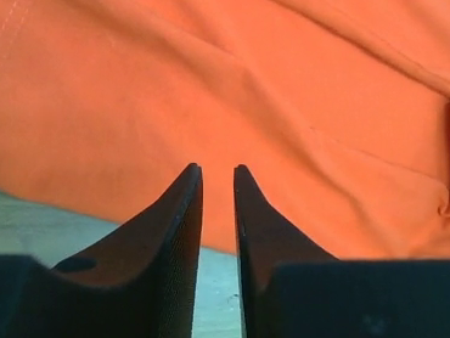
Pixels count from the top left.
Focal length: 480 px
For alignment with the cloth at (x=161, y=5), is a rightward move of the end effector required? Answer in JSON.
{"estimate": false}

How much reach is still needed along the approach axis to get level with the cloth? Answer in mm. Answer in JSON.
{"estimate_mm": 123}

